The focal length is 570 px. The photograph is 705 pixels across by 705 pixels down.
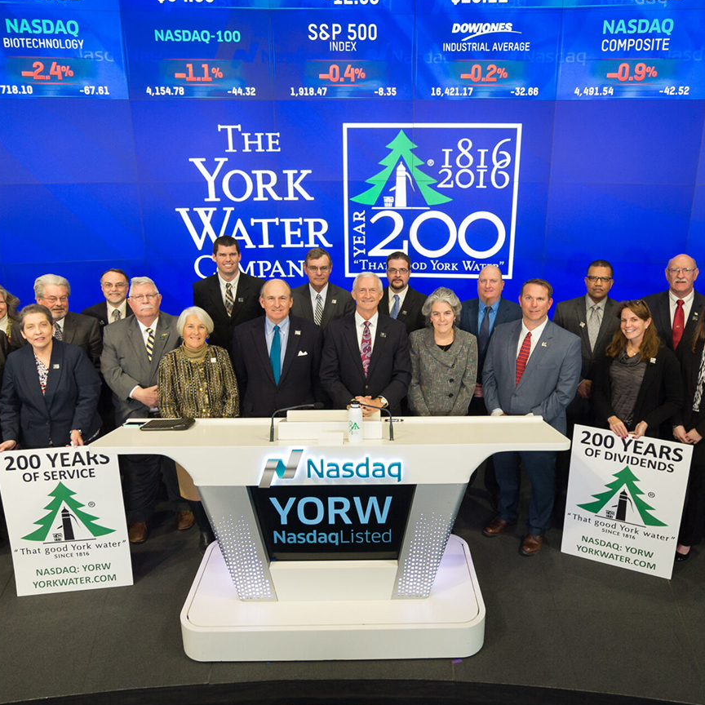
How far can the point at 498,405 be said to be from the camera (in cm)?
361

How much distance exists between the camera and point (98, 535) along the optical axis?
3.19 m

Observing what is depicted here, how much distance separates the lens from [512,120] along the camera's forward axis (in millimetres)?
5170

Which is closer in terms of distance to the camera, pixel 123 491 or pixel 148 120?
pixel 123 491

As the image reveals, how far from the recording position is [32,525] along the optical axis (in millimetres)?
3107

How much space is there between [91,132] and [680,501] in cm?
525

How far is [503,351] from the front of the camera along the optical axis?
3530 millimetres

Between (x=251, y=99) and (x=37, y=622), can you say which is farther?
(x=251, y=99)

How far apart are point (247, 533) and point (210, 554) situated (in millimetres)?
701

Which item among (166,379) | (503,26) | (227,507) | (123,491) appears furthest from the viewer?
(503,26)

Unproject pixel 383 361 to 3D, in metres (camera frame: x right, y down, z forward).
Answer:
(0.19, 0.06, 3.48)

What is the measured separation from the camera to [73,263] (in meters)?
5.22

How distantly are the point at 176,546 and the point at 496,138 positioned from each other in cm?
428

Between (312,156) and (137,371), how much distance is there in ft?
8.98

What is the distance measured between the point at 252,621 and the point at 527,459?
184 centimetres

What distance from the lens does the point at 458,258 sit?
5.48m

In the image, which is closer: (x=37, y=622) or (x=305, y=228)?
(x=37, y=622)

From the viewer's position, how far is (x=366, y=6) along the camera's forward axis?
191 inches

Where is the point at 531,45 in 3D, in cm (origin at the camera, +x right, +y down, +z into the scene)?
(154, -264, 496)

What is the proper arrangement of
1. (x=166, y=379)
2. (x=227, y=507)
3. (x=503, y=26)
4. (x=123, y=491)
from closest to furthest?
1. (x=227, y=507)
2. (x=166, y=379)
3. (x=123, y=491)
4. (x=503, y=26)

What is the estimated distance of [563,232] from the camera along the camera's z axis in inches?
212

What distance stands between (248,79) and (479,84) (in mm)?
2030

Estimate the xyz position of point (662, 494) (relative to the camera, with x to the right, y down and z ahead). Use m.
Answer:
(1.71, 0.78, 3.23)
